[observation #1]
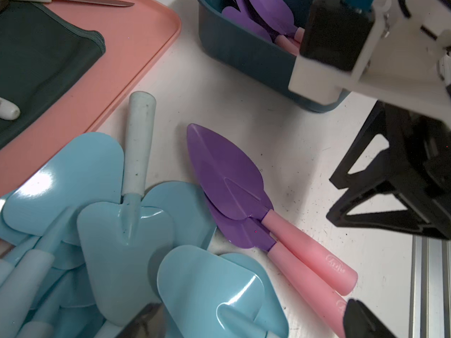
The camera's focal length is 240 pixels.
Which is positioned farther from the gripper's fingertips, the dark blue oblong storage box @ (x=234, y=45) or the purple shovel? the dark blue oblong storage box
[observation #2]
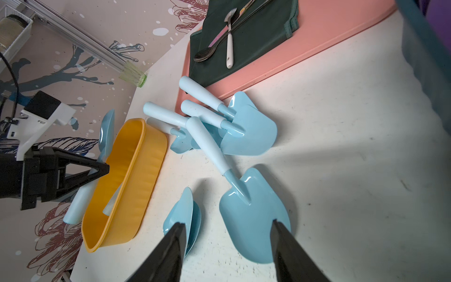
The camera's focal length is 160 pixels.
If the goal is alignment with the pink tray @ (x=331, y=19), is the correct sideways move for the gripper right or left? right
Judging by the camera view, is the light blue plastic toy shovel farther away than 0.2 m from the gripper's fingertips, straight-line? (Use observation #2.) nope
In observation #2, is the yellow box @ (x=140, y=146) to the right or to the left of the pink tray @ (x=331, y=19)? left
